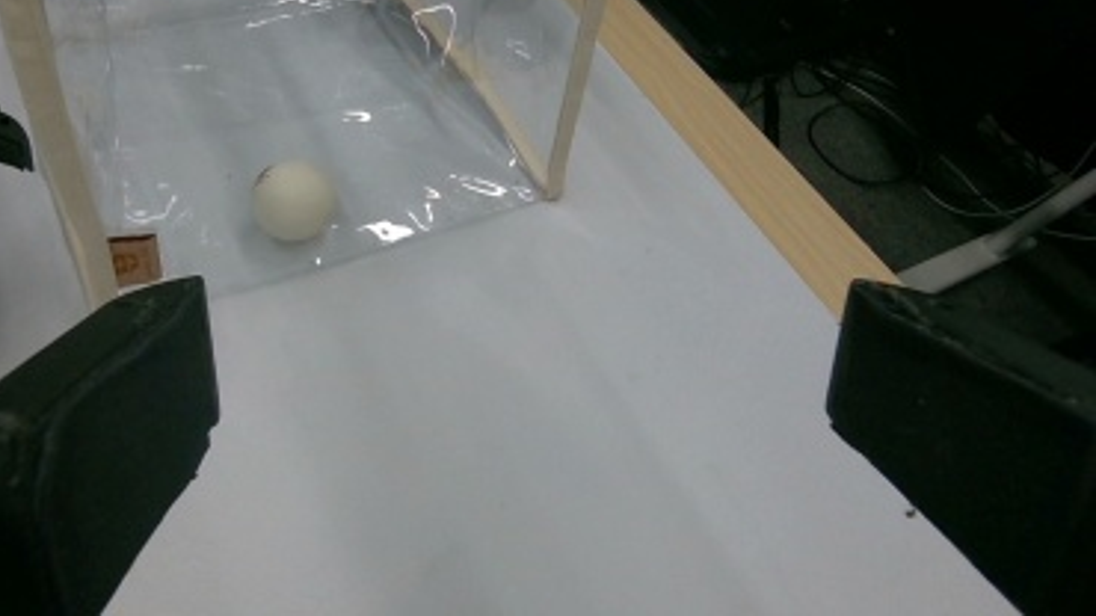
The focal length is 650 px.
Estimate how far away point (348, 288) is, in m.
0.320
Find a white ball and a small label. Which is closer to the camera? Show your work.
White ball: pixel (294, 196), depth ≈ 30.7 cm
Small label: pixel (134, 250), depth ≈ 25.1 cm
Depths: 25.1 < 30.7
Answer: small label
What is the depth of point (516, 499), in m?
0.277
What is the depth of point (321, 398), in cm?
28.5
